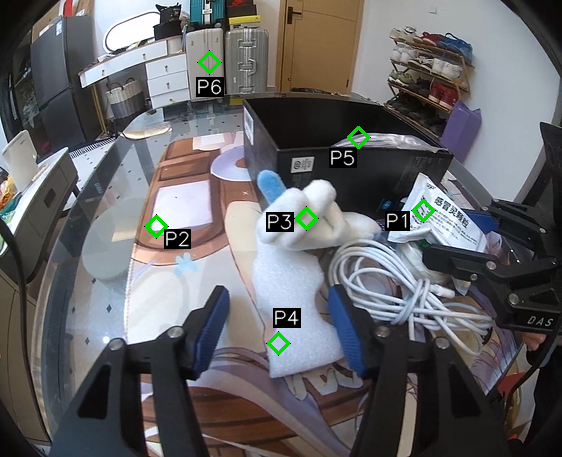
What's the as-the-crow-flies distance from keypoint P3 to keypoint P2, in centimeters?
13 centimeters.
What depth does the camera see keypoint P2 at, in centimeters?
16 centimeters.
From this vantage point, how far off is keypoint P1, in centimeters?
13 centimeters.
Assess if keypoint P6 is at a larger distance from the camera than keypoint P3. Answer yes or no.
Yes.
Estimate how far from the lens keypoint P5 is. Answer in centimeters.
17 centimeters.
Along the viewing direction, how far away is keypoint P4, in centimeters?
9 centimeters.
